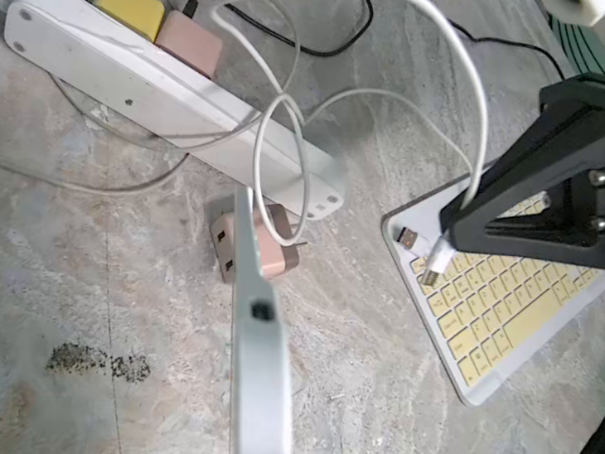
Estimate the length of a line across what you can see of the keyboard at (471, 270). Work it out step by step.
Actual span: about 16.4 cm
Endpoints: (410, 203), (541, 346)
Span in the image = sqrt((541 - 410)^2 + (346 - 203)^2) = 194 px
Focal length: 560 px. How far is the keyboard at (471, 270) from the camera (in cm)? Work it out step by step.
Distance = focal length * actual span / span in the image = 560 * 16.4 / 194 = 47.3 cm
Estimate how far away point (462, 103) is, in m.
0.524
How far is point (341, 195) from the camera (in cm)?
36.7
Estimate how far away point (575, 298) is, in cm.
51.7
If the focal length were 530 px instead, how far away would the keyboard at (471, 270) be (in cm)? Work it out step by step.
Distance = focal length * actual span / span in the image = 530 * 16.4 / 194 = 44.8 cm
